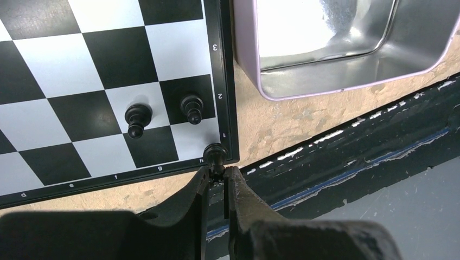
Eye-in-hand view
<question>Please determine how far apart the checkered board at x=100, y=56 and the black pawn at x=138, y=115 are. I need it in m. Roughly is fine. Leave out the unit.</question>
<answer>0.04</answer>
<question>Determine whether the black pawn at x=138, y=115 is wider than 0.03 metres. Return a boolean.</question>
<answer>false</answer>
